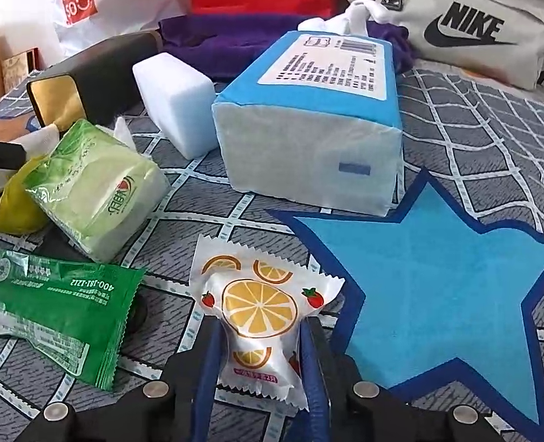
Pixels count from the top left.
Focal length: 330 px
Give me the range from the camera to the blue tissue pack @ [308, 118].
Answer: 14.1 centimeters.
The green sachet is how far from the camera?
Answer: 12.2 centimeters.
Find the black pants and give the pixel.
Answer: Black pants not found.
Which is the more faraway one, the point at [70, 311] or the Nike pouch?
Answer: The Nike pouch.
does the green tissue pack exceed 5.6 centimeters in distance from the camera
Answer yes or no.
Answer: Yes.
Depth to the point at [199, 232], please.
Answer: 15.8 centimeters.
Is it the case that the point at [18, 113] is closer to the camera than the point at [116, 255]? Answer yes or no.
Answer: No.
